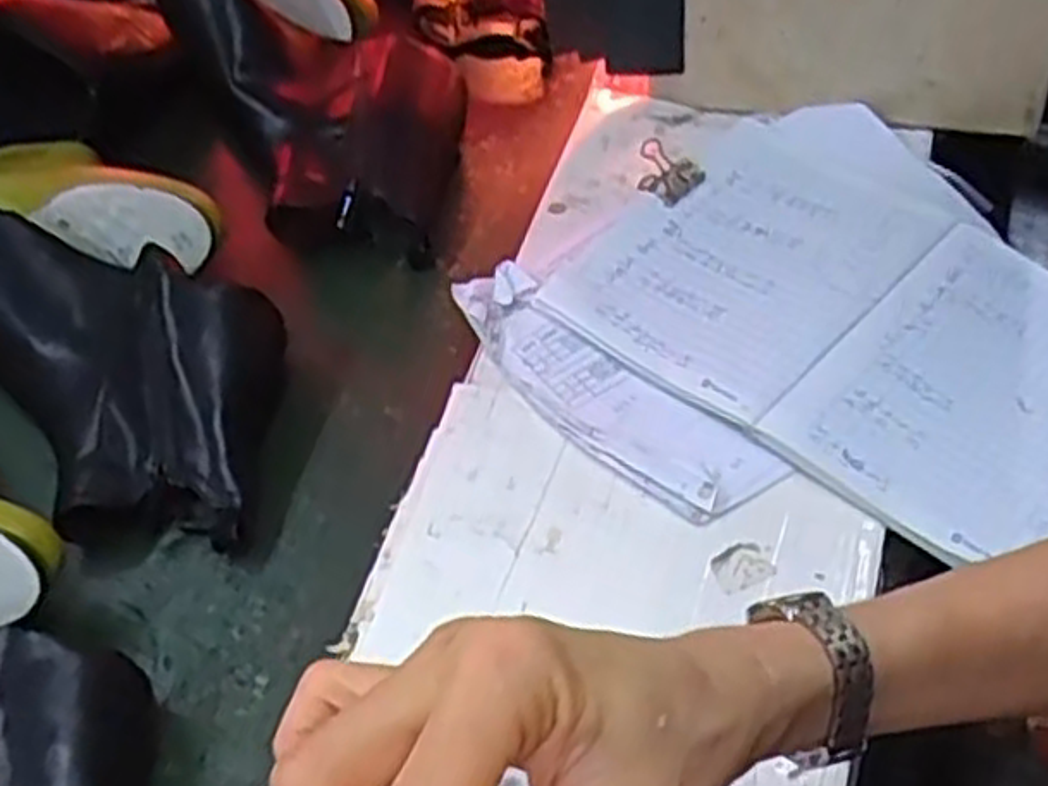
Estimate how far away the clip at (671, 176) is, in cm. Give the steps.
Opposite edges: (641, 146), (702, 183)
Real span ≈ 4.3 cm
Apparent span = √((702 − 641)² + (183 − 146)²) = 71 px
Focal length ≈ 1130 px
Depth = focal length × real span / apparent span = 1130 × 4.3 / 71 = 68.4 cm
